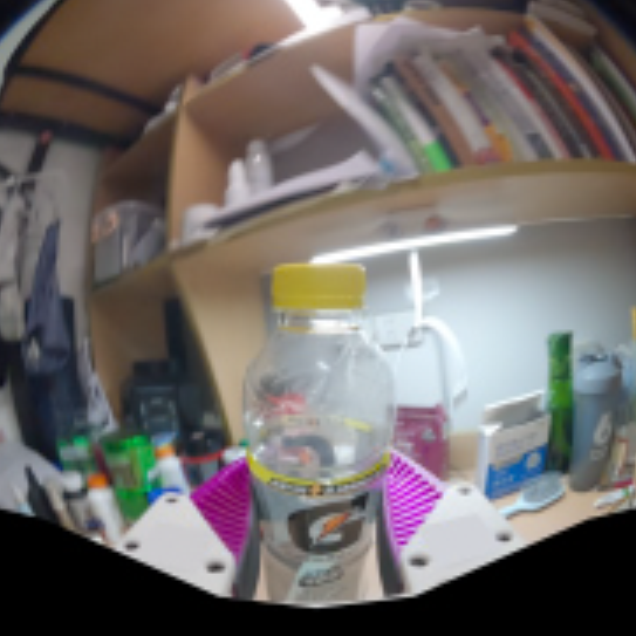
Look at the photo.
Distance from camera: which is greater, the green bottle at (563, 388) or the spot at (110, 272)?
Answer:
spot at (110, 272)
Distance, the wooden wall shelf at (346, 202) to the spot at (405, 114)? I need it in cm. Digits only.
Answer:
19.8
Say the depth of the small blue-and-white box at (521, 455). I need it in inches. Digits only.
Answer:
14.7
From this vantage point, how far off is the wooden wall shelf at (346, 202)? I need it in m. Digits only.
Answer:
0.337
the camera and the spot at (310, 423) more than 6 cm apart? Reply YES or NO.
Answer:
YES
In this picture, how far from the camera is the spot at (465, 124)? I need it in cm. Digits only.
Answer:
31.0
